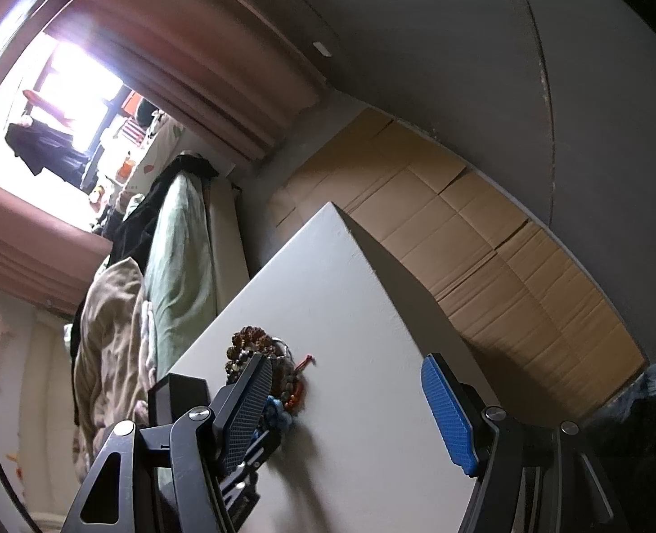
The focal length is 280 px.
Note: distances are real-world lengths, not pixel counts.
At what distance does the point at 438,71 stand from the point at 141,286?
0.94m

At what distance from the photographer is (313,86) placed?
4.332ft

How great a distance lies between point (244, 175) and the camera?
164.2 cm

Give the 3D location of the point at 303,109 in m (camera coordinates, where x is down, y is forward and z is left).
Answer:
(-0.906, 1.408, 0.148)

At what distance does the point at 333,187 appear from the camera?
1049 mm

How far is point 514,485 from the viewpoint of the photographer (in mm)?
38

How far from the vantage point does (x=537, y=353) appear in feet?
1.42

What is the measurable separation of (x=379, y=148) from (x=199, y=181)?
2.687 ft

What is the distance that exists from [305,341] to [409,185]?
70.9 cm

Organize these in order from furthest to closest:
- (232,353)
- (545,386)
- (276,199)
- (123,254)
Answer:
(276,199), (123,254), (545,386), (232,353)

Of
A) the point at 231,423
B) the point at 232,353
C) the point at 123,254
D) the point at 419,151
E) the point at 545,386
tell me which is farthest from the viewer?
the point at 123,254

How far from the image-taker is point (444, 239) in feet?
2.22

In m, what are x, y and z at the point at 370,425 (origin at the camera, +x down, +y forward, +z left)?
(0.118, 0.181, -0.031)

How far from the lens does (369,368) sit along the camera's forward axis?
200 mm

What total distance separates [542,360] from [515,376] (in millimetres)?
70

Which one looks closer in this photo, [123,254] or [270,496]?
[270,496]

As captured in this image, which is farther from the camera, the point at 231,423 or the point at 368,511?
the point at 368,511

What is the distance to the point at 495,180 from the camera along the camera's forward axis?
62.4cm

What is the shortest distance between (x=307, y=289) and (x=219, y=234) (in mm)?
856

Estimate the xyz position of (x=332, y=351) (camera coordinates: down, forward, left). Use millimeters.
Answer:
(73, 230, -3)

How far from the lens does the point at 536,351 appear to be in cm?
43.6

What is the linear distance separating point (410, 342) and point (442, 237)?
0.57 m

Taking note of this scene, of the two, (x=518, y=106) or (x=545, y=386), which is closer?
(x=518, y=106)
